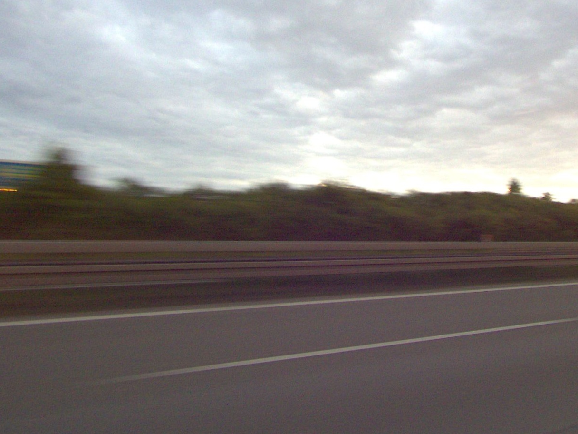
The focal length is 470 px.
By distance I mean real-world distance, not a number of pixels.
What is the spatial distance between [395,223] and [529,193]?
30.9 meters

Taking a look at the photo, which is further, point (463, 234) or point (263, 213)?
point (463, 234)

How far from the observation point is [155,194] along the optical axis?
40631mm

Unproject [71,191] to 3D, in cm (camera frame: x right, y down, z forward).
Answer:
(-1500, -169, 3511)

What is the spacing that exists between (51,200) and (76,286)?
25.7 metres

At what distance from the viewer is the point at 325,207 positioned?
4229 centimetres

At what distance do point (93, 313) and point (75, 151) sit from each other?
28.5 meters

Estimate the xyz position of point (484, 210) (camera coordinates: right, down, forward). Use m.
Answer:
(23.37, -0.84, 53.53)

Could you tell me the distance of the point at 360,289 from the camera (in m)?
11.4

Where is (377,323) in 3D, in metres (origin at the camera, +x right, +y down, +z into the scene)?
(1.44, 1.66, 7.45)

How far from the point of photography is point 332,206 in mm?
45336

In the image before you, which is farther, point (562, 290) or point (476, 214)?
point (476, 214)

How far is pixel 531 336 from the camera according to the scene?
638cm

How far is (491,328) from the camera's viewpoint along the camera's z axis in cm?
694

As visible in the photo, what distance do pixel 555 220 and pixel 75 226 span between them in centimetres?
5925

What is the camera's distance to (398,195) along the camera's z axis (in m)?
56.3

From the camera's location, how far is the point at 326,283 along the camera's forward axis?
12121mm

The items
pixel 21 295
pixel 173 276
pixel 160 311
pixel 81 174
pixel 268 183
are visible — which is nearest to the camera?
pixel 160 311

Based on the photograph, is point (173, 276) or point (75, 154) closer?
point (173, 276)

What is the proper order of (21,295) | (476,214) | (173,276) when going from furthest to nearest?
(476,214)
(21,295)
(173,276)

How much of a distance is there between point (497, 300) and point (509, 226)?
46644 mm

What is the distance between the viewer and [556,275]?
47.2ft

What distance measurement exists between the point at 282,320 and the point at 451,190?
55919mm
